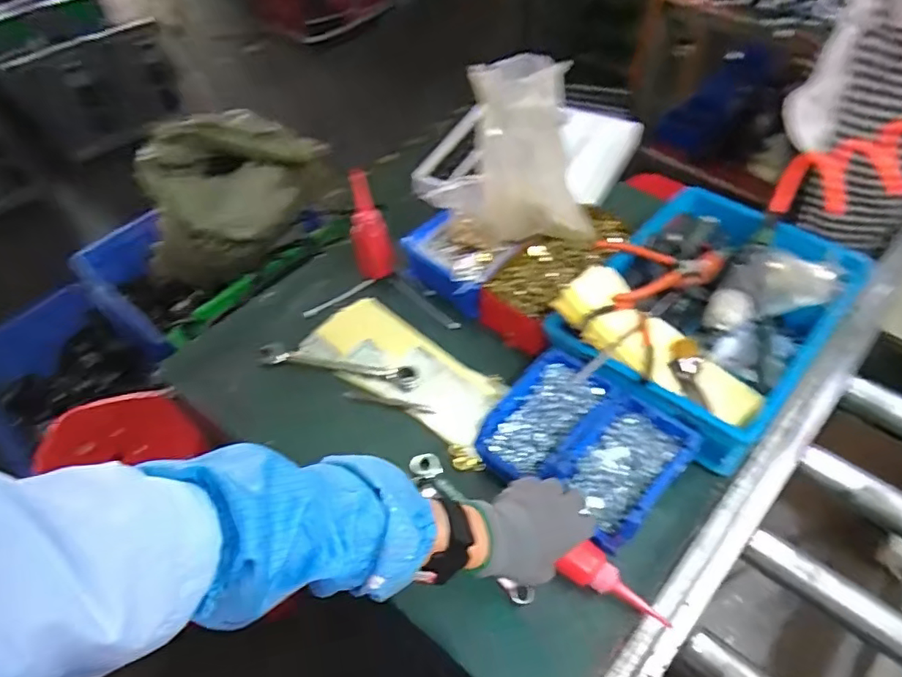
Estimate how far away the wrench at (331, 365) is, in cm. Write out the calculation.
Edge pixels: (260, 353), (416, 379)
Actual size parallel to the image plane ≈ 21.4 cm
Size in the image = √((416 - 260)² + (379 - 353)²) = 158 px
Focal length ≈ 560 px
Depth = focal length × actual size / size in the image = 560 × 21.4 / 158 = 75.8 cm
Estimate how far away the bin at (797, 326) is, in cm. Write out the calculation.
Edge pixels: (869, 258), (700, 466)
Actual size parallel to the image plane ≈ 35.8 cm
Size in the image = √((869 - 700)² + (466 - 258)²) = 268 px
Depth = focal length × actual size / size in the image = 560 × 35.8 / 268 = 74.8 cm
